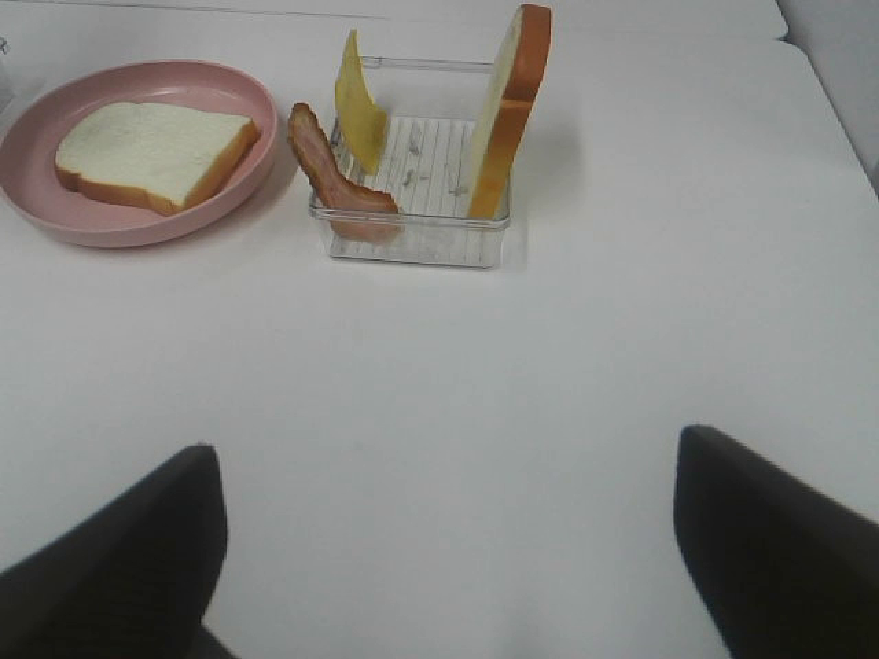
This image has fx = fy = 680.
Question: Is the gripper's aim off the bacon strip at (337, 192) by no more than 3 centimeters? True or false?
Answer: False

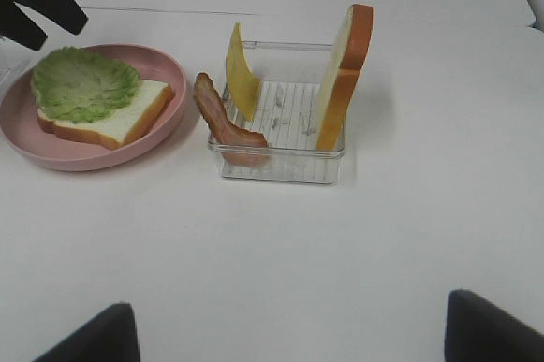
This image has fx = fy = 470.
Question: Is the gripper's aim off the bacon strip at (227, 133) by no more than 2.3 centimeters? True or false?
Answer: False

